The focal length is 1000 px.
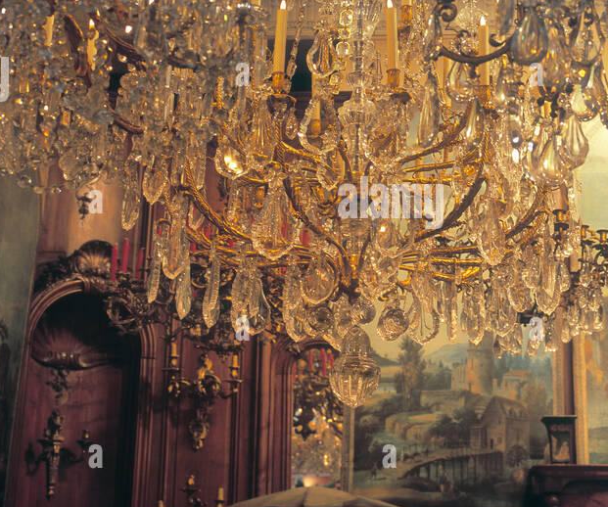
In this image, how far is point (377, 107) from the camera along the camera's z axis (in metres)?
3.18

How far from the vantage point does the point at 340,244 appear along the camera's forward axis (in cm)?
342

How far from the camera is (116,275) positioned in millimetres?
5622

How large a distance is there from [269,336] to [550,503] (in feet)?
5.64

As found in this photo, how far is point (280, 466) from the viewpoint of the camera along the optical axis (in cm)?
548

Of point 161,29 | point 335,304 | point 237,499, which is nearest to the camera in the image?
point 161,29

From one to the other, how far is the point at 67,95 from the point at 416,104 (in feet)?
3.60

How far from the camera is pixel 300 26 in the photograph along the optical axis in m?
3.94

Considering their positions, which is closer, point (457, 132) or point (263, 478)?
point (457, 132)

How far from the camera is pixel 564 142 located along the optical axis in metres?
3.07

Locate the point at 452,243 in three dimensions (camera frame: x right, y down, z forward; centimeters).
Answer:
(56, -4, 372)

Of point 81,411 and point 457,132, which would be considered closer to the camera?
point 457,132

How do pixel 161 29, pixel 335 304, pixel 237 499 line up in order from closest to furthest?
pixel 161 29 → pixel 335 304 → pixel 237 499

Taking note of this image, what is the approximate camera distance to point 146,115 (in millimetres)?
3147

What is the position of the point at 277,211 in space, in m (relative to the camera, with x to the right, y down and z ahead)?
(-0.09, -0.14, 3.37)

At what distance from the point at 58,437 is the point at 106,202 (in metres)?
1.35

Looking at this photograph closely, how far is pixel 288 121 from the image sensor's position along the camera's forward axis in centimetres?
349

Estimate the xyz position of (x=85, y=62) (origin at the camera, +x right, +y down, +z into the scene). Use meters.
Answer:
(-0.66, -0.58, 3.12)

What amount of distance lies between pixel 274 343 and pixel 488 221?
100 inches

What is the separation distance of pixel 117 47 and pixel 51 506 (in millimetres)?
3033

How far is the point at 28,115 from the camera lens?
10.3 feet

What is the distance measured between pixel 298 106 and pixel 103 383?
78.4 inches
